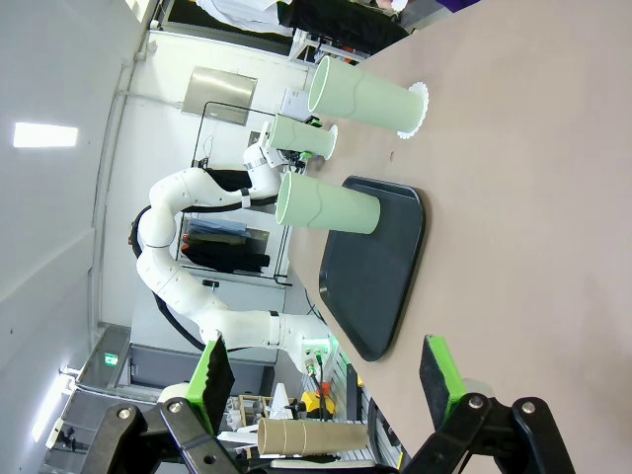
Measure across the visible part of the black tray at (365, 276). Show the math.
Real size: about 26.4 cm
Edge pixels: (348, 336), (390, 183)
Size in pixels = sqrt((390 - 348)^2 + (336 - 183)^2) = 159 px
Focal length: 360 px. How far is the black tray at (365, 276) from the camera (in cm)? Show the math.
Depth = focal length * real size / size in pixels = 360 * 26.4 / 159 = 59.8 cm
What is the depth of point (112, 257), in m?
3.89
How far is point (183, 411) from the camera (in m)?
0.09
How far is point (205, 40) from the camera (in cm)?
370.4
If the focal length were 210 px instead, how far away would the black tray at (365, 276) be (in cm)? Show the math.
Depth = focal length * real size / size in pixels = 210 * 26.4 / 159 = 34.9 cm
